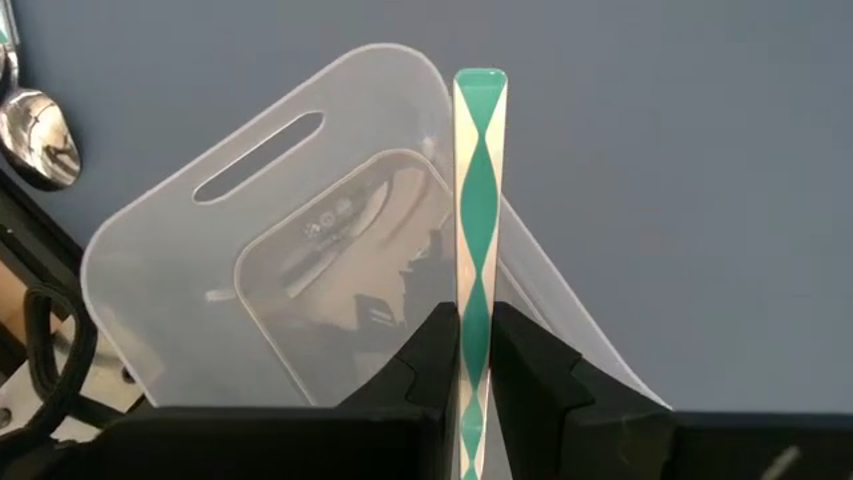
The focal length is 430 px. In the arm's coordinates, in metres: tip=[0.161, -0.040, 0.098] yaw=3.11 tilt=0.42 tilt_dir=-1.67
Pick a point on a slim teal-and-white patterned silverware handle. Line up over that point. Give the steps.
Slim teal-and-white patterned silverware handle: pixel (481, 174)
Spot straight below the gripper: (444, 297)
Offset right in the picture ≈ -0.002 m
Offset up in the picture ≈ 0.030 m
Picture right, in the arm's axes = (cos(yaw), sin(yaw)) = (cos(3.11), sin(3.11)) = (-1.000, 0.032)
Picture up, in the arm's axes = (-sin(yaw), cos(yaw)) = (-0.032, -1.000)
Move = offset right × picture right + offset up × picture up = -0.002 × (-1.000, 0.032) + 0.030 × (-0.032, -1.000) = (0.001, -0.030) m
Target = tip + move = (0.161, -0.040) + (0.001, -0.030) = (0.162, -0.070) m
Distance to move = √(0.001² + (-0.030)²) = 0.030 m
Lined up to begin with (within 0.02 m)? 0.030 ≥ 0.02, so no
